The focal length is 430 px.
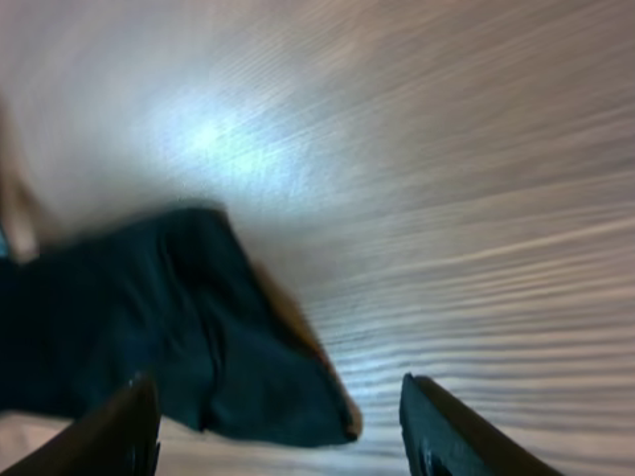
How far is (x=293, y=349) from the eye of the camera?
310 mm

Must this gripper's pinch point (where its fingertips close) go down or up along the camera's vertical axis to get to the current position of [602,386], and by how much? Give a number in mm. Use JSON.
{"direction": "down", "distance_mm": 40}

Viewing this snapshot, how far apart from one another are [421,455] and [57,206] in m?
0.44

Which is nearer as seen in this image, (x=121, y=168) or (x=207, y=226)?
(x=207, y=226)

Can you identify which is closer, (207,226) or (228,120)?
(228,120)

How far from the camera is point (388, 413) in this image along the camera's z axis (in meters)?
0.29

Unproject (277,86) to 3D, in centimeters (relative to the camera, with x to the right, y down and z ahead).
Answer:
(-2.5, -9.4, 26.5)

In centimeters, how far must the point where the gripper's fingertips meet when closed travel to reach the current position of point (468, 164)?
17.0

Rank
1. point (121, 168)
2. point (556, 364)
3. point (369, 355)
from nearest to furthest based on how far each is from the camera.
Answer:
point (556, 364), point (369, 355), point (121, 168)

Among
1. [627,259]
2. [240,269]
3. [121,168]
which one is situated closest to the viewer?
[627,259]

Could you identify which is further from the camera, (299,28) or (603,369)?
(299,28)

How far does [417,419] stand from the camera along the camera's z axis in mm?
88

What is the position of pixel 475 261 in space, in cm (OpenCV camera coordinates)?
(8.4, 1.2, 23.5)

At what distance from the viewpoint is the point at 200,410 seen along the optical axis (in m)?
0.37

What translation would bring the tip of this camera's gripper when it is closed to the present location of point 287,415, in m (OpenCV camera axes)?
(-0.017, 0.103, 0.235)

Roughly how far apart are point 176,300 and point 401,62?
24.8cm

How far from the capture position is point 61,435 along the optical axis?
63 millimetres

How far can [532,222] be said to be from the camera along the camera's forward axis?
0.22m

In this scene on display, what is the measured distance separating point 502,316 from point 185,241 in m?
0.23

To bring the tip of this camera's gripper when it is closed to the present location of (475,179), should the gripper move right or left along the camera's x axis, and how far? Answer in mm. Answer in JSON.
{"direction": "right", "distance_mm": 87}

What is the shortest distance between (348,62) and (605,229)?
0.15m

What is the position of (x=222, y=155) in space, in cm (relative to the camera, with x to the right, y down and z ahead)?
(-6.7, -5.8, 29.9)

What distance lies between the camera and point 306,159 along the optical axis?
26.8 cm

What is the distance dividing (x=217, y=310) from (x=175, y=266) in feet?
0.17

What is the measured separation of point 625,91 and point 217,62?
224 millimetres

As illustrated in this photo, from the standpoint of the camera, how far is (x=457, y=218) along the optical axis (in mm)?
234

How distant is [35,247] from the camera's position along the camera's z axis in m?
0.46
